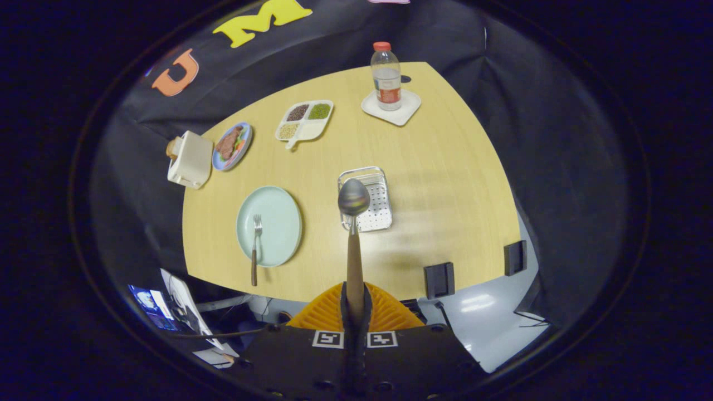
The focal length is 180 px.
<question>At what distance from the camera does the pale wooden worktop at (434, 184) appear?</question>
<answer>336 millimetres.</answer>
<question>Can you tell if the fork at (253, 269) is more than 100 millimetres away from the camera?</question>
<answer>Yes.</answer>
<question>depth from camera for the white divided dish at (305, 121)</question>
<answer>432 millimetres.</answer>
<question>Please tell me the depth of the spot at pixel (371, 177) as seen from the camera.</question>
<answer>296 millimetres.</answer>
<question>What's the straight distance from the pale green plate at (269, 225) over to the white square coaster at (401, 115)?</question>
<answer>443 millimetres.</answer>
<question>Give an estimate of the distance between the white divided dish at (305, 121) and the spot at pixel (299, 99).</question>
<answer>164 millimetres.</answer>
<question>When you look at this picture and think about how far things are from the camera, which would you say is nearer, the pale green plate at (269, 225) or the spot at pixel (421, 259)?</question>
<answer>The spot at pixel (421, 259).</answer>
<question>So how far away from us is the white square coaster at (401, 115) in this picture?</question>
<answer>383 millimetres.</answer>
